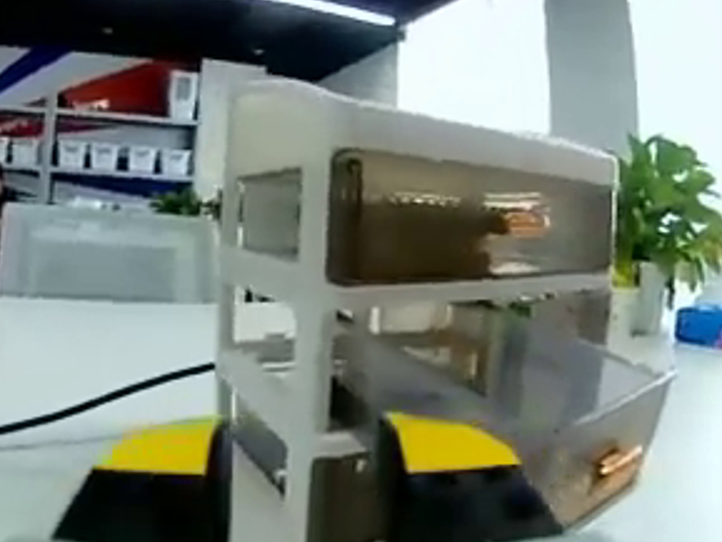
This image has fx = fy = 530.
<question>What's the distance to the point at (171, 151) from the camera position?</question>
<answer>Somewhere near 487.1 centimeters.</answer>
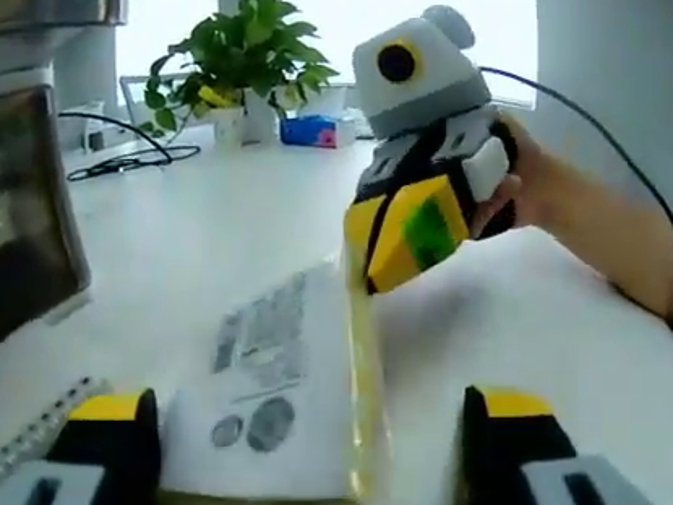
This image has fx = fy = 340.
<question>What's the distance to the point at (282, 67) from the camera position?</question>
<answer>Somewhere near 67.5 centimeters.</answer>
